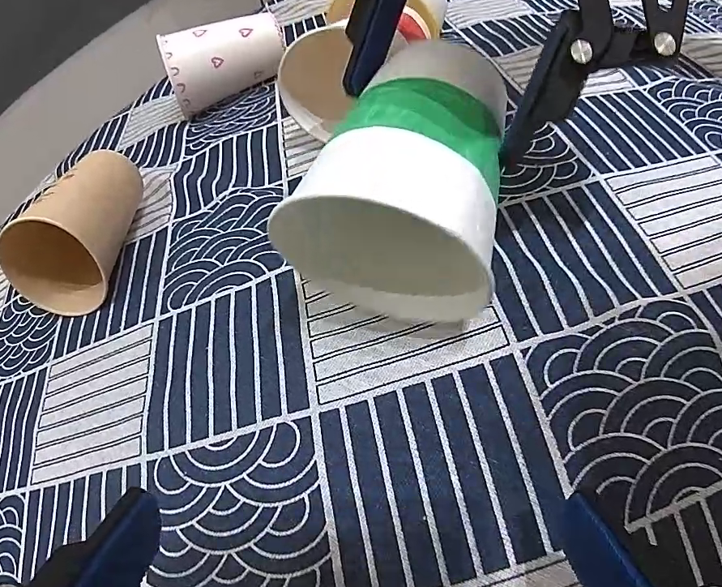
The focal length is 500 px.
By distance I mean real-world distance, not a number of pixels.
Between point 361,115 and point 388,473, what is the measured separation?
0.385 ft

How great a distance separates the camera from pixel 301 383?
0.605 feet

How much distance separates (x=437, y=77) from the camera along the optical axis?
16.2 cm

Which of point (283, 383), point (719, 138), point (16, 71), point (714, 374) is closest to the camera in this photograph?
point (714, 374)

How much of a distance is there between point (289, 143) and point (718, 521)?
0.942 feet

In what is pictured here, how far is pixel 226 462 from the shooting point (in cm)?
17.0

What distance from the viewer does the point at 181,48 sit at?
319 millimetres

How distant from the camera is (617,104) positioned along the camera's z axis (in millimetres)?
251

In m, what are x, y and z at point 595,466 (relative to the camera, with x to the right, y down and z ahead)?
(0.074, 0.052, 0.136)

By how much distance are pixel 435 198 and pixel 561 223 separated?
96 millimetres

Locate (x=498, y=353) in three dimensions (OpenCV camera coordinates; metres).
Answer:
(0.049, 0.021, 0.171)

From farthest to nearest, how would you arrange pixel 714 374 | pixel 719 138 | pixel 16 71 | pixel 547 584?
pixel 16 71 > pixel 719 138 > pixel 714 374 > pixel 547 584

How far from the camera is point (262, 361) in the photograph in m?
0.196

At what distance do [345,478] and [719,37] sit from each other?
0.433 m

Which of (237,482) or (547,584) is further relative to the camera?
(237,482)

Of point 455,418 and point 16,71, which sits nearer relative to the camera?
point 455,418

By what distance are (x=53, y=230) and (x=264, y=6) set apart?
40.3 cm

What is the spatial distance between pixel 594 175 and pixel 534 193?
33 millimetres

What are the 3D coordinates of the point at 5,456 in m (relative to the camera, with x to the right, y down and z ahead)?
(-0.186, 0.079, 0.201)

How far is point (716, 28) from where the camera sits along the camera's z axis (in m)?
0.305

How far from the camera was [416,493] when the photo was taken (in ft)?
0.480

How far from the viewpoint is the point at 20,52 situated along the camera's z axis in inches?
28.06

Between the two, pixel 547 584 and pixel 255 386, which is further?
pixel 255 386
